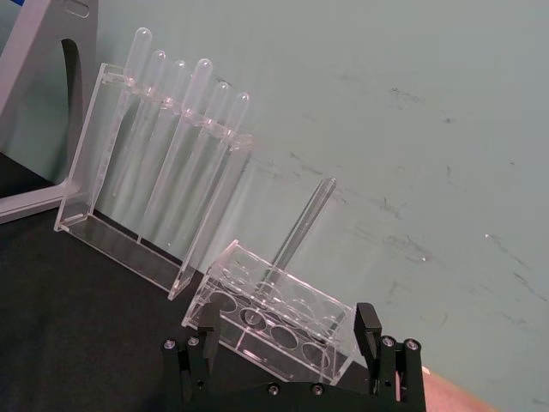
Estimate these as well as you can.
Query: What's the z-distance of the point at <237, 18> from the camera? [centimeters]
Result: 34.0
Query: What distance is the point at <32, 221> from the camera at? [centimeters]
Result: 35.7
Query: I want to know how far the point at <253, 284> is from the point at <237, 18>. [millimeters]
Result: 286
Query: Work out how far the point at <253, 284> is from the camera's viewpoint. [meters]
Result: 0.390
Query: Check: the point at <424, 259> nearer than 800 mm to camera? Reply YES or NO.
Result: YES
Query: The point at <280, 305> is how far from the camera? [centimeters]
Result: 38.4
